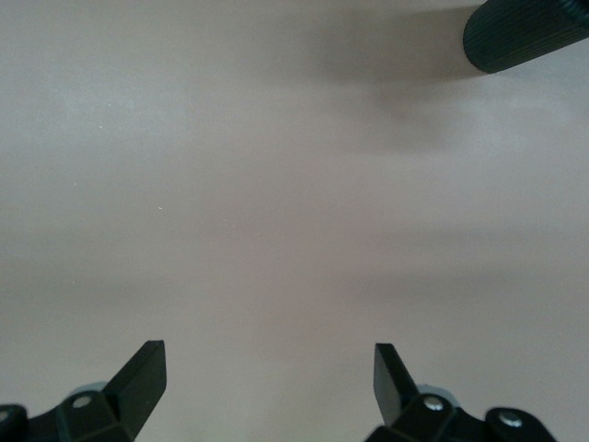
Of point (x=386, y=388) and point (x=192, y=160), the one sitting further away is point (x=192, y=160).
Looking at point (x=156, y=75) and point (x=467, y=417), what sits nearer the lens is point (x=467, y=417).
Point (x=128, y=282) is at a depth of 569 mm.
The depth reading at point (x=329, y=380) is 613 mm.
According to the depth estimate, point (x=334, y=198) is 551 mm from the camera.
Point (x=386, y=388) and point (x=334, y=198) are 433 mm apart.
